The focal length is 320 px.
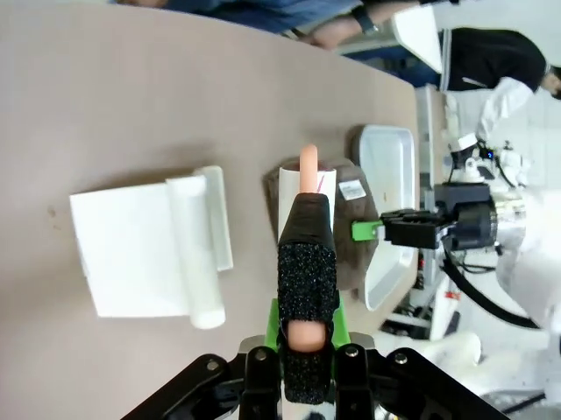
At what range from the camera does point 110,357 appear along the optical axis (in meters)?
0.24

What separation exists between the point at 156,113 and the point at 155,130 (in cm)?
1.6

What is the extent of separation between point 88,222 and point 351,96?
1.541ft

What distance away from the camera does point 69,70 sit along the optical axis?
0.19 m

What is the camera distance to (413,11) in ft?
2.82

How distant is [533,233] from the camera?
320 millimetres

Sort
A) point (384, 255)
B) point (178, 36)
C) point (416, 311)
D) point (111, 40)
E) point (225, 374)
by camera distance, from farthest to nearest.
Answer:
point (416, 311) > point (384, 255) > point (178, 36) > point (111, 40) > point (225, 374)

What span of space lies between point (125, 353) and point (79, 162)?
0.565ft

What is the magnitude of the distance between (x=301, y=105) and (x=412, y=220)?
0.21 m

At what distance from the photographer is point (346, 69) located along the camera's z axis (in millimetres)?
510

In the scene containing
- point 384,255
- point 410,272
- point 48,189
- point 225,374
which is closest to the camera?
point 225,374

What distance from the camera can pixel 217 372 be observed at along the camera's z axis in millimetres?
90

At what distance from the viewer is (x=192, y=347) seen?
30.8 centimetres

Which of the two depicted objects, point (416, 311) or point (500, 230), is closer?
point (500, 230)

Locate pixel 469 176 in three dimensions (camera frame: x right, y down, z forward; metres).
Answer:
(0.252, -0.052, 0.372)

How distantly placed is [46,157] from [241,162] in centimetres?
20.4

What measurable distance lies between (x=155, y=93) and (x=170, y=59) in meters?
0.04

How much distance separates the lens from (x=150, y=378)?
0.879 feet

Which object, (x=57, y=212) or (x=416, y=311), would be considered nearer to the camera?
(x=57, y=212)

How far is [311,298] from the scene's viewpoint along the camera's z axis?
0.10 meters

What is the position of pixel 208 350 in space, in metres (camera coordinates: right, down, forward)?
(-0.080, 0.150, 0.324)

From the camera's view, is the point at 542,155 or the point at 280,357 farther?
the point at 542,155

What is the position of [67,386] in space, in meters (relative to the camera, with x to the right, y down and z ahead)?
(-0.183, 0.148, 0.201)
